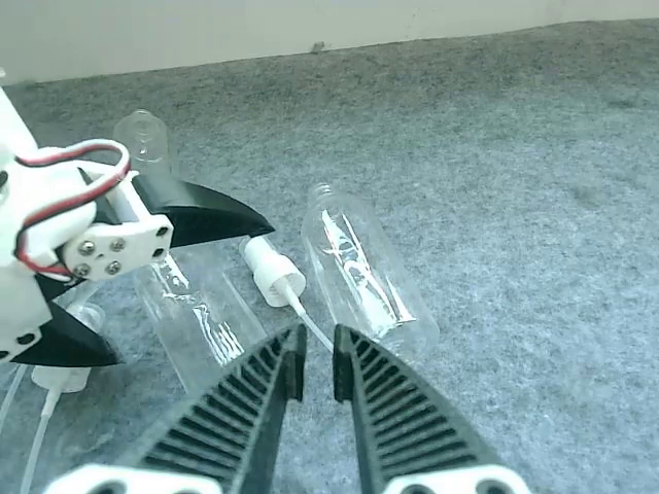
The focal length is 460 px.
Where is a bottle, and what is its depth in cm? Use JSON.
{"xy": [372, 295], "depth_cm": 24.0}
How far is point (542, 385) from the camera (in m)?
0.204
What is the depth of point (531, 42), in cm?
39.9
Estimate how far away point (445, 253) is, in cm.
25.7
